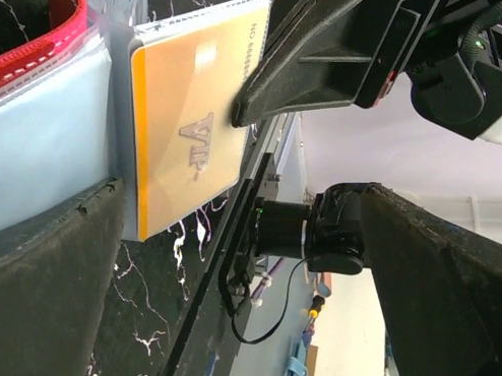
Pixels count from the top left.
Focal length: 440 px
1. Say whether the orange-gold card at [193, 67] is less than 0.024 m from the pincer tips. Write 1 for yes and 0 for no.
0
